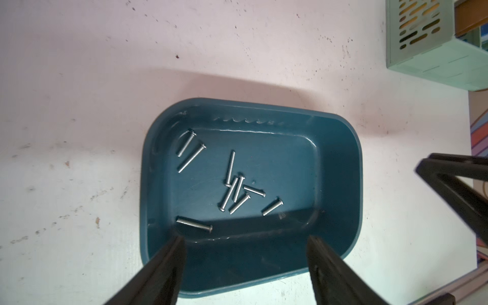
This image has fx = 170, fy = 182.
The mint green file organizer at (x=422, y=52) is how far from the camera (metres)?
0.285 m
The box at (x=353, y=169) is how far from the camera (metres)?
0.220 m
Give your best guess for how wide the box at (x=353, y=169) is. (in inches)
6.5 in
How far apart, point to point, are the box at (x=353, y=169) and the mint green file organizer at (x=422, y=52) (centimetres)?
24.5 cm
